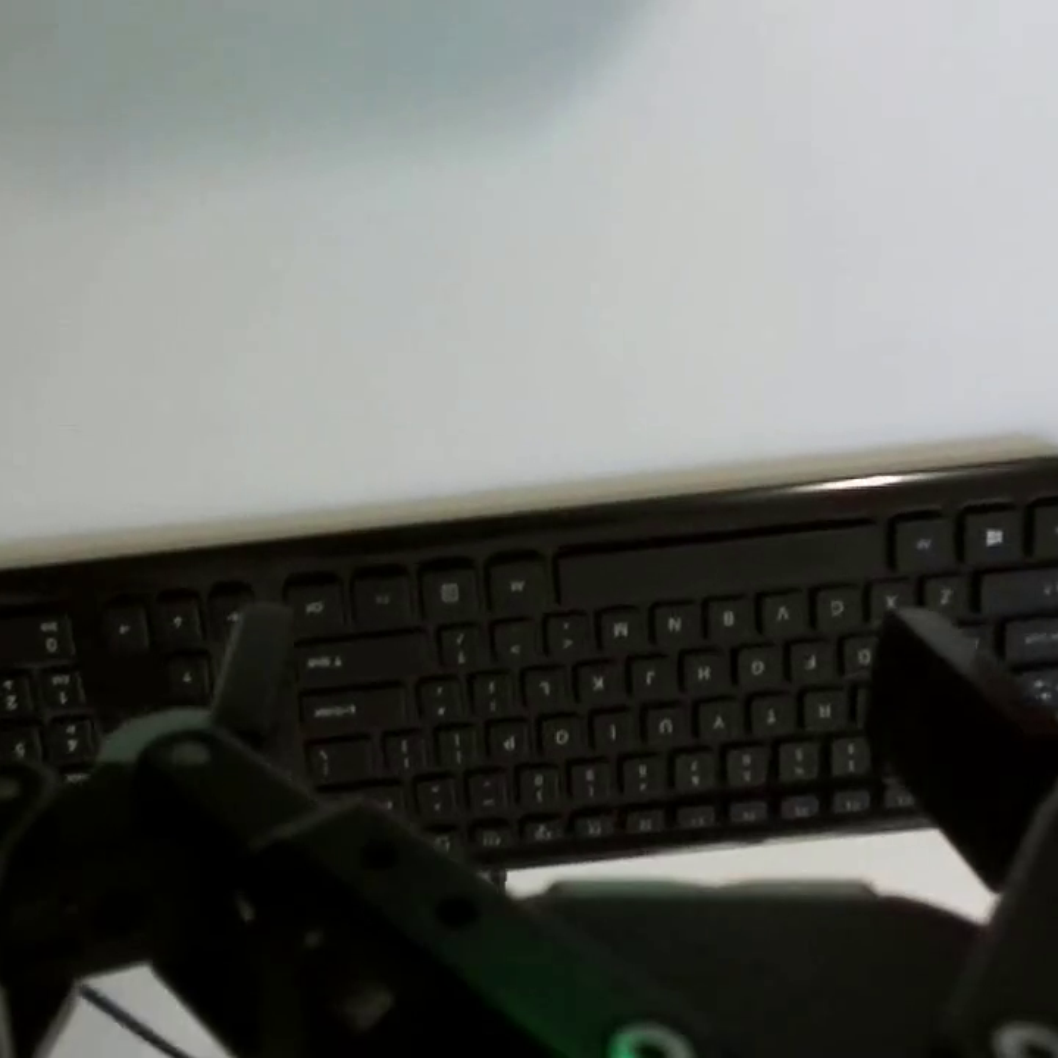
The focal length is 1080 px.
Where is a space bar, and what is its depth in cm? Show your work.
Location: (725, 565)
Endpoints: (560, 583), (883, 549)
Span in pixels = sqrt((883 - 560)^2 + (583 - 549)^2) = 325 px
Real span ≈ 11.2 cm
Distance from the camera = focal length * real span / span in pixels = 1080 * 11.2 / 325 = 37.2 cm
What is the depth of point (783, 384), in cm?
37.3
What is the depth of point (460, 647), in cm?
38.3
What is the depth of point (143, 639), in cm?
38.2
